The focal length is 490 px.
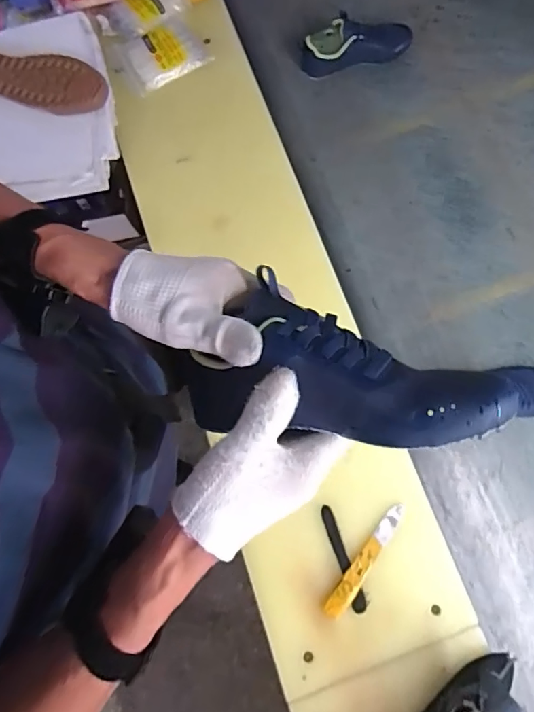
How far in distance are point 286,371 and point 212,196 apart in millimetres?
693

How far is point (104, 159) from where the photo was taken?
79.7 centimetres

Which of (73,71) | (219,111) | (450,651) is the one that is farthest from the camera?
(219,111)

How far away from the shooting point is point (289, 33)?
893mm

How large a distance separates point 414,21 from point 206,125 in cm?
46.9

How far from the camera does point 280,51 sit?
899mm

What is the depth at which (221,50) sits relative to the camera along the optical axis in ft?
2.770

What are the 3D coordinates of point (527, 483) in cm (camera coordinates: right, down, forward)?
(39.8, 19.0, 74.8)

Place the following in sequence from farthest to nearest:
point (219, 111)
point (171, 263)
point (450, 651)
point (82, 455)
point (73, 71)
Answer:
point (219, 111)
point (73, 71)
point (450, 651)
point (82, 455)
point (171, 263)

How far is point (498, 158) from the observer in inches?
33.43

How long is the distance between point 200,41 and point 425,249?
55.1 cm

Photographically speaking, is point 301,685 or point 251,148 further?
point 251,148

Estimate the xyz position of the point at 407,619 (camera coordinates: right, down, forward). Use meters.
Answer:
(0.186, 0.341, 0.667)

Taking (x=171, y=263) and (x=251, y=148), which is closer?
(x=171, y=263)

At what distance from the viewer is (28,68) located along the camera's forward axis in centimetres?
78.0

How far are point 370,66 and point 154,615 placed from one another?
0.943 meters

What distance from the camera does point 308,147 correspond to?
85.8cm

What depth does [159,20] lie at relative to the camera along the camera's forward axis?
829 mm

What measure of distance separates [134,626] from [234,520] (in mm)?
86

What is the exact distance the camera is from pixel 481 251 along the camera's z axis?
2.651 ft

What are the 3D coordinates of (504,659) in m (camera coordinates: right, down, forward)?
(0.299, 0.375, 0.637)

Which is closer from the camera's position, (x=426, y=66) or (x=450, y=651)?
(x=450, y=651)

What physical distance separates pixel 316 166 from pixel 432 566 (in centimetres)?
66.2
